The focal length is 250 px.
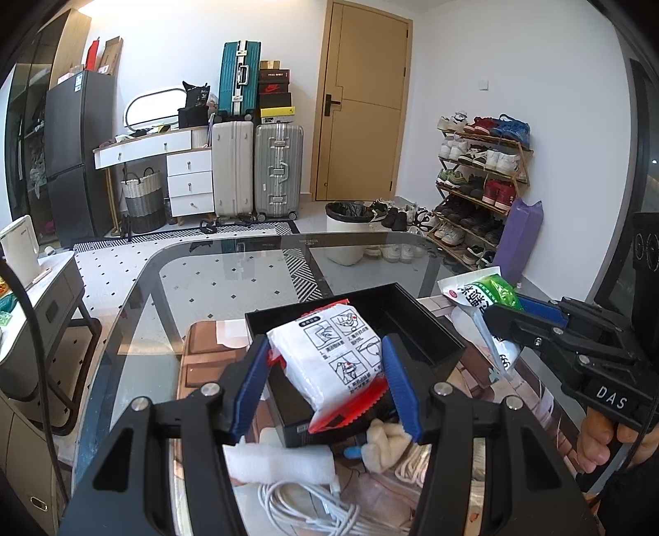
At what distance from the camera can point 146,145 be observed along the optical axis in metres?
1.266

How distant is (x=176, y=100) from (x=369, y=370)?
91.77 inches

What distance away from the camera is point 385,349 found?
0.113 metres

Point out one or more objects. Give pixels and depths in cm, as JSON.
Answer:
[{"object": "black box", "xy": [428, 330], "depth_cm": 24.7}, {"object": "white-and-red packet", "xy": [333, 363], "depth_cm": 10.9}]

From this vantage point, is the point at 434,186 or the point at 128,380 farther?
the point at 434,186

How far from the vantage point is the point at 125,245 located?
1396mm

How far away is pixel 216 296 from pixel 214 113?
1.690 meters

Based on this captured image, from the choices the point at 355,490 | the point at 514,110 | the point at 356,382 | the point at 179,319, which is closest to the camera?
the point at 356,382

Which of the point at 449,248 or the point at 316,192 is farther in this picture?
the point at 316,192

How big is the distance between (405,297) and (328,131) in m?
2.271

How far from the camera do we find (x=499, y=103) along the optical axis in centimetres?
115.2

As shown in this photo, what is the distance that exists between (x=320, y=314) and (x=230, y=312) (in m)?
0.248

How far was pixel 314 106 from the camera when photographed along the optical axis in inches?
75.86

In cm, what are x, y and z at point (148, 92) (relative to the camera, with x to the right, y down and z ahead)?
(-150.5, -152.1, 128.4)

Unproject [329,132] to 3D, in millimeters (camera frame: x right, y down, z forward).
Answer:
(10, -1326, 2106)

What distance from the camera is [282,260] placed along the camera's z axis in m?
0.489

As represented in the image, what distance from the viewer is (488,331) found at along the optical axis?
13.0 cm

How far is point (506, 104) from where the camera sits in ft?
3.627
